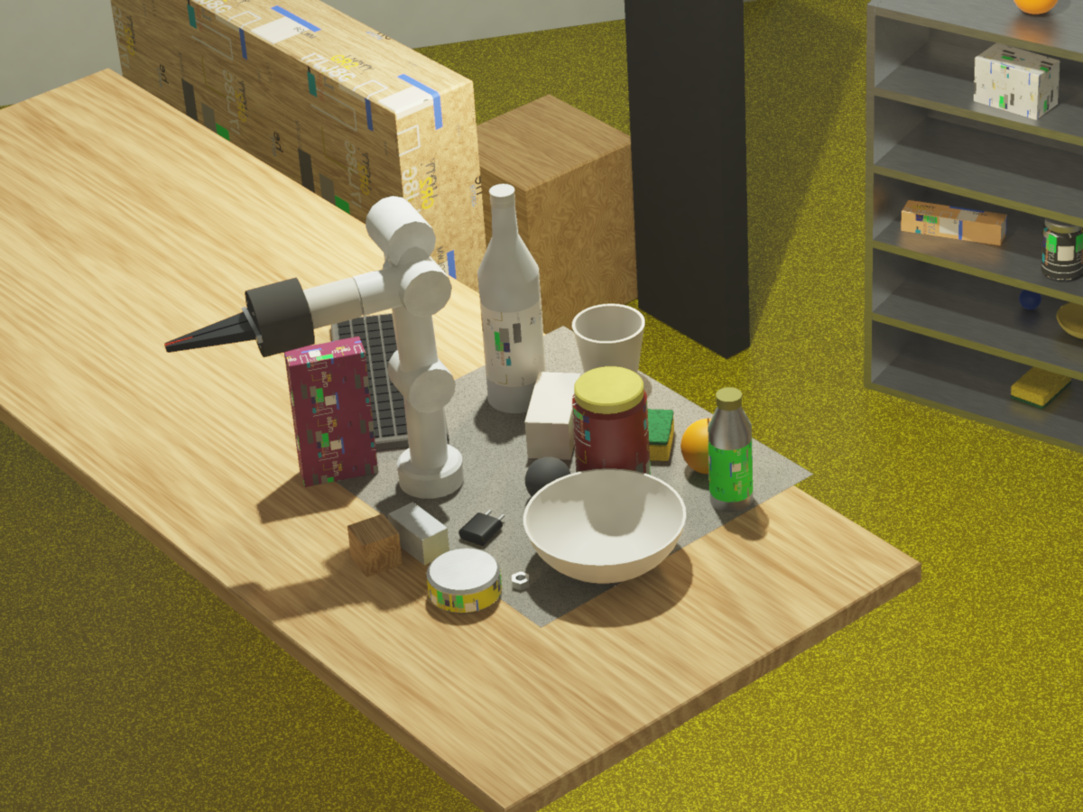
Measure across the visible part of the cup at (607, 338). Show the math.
Real span ≈ 8.2 cm
Edge pixels: (575, 338), (641, 339)
Span in the image = sqrt((641 - 575)^2 + (339 - 338)^2) = 66 px
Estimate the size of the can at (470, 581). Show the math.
Real span ≈ 8.4 cm
Edge pixels: (427, 581), (501, 581)
Span in the image = 501 - 427 = 74 px
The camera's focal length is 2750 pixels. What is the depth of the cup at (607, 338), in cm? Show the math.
Depth = focal length * real span / span in the image = 2750 * 8.2 / 66 = 341.7 cm
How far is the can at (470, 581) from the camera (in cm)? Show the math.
Depth = focal length * real span / span in the image = 2750 * 8.4 / 74 = 312.2 cm
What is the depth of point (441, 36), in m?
6.28
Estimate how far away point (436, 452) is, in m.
3.31
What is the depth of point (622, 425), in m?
3.23
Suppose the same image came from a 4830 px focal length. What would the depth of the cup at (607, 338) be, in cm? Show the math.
Depth = focal length * real span / span in the image = 4830 * 8.2 / 66 = 600.1 cm
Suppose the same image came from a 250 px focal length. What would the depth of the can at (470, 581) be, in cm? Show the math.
Depth = focal length * real span / span in the image = 250 * 8.4 / 74 = 28.4 cm
